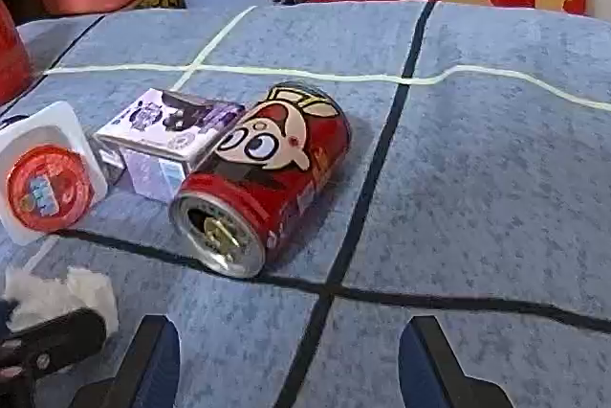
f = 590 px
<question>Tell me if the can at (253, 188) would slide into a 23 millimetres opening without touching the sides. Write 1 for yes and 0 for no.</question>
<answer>0</answer>
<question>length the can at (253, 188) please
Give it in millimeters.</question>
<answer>95 millimetres</answer>
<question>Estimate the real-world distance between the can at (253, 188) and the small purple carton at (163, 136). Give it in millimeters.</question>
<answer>79 millimetres</answer>
